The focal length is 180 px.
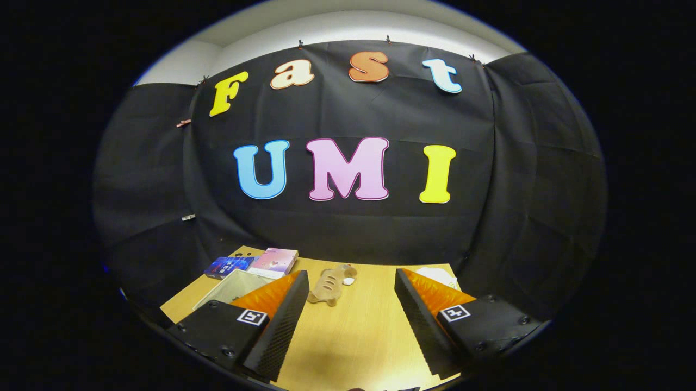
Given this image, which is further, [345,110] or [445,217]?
[445,217]

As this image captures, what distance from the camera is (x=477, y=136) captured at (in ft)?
2.297

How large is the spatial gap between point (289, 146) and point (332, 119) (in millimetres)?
250

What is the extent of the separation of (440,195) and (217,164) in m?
1.251

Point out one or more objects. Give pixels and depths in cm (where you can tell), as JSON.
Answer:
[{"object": "box", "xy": [234, 288], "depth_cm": 44.1}, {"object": "table", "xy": [348, 336]}, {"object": "tan perforated shoe", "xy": [331, 285], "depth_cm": 57.4}]

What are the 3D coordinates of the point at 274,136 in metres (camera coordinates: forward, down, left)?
(0.756, -0.373, 0.379)

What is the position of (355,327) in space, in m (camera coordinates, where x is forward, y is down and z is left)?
(0.428, 0.449, -0.008)

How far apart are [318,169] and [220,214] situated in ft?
2.554

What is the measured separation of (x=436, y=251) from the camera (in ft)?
2.877

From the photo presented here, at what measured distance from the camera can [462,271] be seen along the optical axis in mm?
919

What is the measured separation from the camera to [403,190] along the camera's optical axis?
801mm

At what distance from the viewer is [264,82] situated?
66.3cm

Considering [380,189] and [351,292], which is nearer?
[351,292]

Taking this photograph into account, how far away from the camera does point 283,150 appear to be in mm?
773

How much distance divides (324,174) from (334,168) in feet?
0.175

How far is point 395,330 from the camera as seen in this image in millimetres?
398

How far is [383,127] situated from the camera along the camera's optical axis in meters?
0.724

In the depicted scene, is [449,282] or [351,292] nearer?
[449,282]
